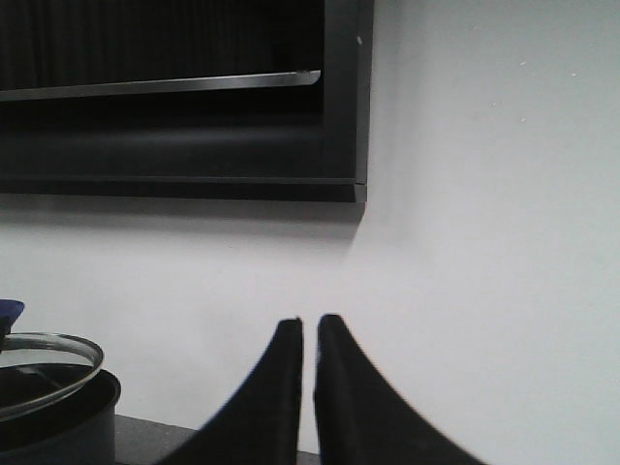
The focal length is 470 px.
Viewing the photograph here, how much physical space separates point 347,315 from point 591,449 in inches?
11.33

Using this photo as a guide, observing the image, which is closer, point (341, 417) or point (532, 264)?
point (341, 417)

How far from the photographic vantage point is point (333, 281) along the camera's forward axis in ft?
1.87

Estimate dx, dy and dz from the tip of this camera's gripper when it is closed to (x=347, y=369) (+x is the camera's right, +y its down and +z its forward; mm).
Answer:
(5, -5, -31)

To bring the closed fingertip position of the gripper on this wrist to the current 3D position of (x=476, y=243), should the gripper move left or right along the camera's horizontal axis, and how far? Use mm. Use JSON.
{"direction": "right", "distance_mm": 177}

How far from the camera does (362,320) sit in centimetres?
56.2

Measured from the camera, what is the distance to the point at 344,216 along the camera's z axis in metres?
0.56

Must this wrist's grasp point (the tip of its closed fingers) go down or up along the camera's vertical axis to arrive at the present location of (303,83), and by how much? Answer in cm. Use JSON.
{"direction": "up", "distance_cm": 17.6}

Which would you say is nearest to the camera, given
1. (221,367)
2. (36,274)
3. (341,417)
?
(341,417)

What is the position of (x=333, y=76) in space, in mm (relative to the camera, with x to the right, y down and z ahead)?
(20, -148, 480)

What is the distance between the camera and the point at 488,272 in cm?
52.0

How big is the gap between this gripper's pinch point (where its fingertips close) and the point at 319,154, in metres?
0.42

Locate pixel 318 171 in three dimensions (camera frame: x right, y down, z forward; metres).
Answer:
(0.005, -0.055, 0.518)

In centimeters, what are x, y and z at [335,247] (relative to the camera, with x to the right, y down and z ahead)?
(2.6, 3.0, 56.8)

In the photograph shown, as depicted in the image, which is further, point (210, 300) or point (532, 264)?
point (210, 300)

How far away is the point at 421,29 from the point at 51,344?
1.569 ft

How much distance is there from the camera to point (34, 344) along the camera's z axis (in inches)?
15.42

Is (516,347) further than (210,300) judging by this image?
No

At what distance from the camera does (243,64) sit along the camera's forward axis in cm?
54.6

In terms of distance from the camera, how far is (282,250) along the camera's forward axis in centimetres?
58.7

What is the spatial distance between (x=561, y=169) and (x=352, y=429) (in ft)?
1.65

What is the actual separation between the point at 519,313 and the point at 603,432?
0.14 metres

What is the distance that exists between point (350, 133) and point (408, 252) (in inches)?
6.18

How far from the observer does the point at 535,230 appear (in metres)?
0.51

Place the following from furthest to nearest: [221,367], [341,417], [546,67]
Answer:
[221,367]
[546,67]
[341,417]

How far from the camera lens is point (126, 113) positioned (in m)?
0.61

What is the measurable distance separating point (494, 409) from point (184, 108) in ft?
1.64
